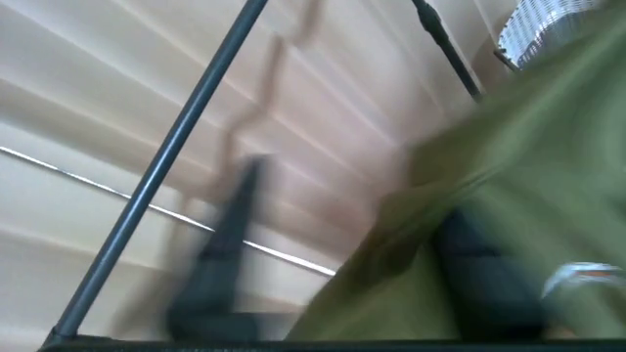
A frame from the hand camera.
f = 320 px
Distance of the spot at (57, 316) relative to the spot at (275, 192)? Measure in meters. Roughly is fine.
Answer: roughly 0.44 meters
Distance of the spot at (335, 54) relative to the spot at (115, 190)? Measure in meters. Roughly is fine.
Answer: roughly 0.55 meters
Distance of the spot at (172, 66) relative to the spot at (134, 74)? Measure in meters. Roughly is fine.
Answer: roughly 0.06 meters
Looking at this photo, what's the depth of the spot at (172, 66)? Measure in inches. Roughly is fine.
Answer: 22 inches.
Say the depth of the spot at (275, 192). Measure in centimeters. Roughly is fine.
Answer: About 75 centimeters.
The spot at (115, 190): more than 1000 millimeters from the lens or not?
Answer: no
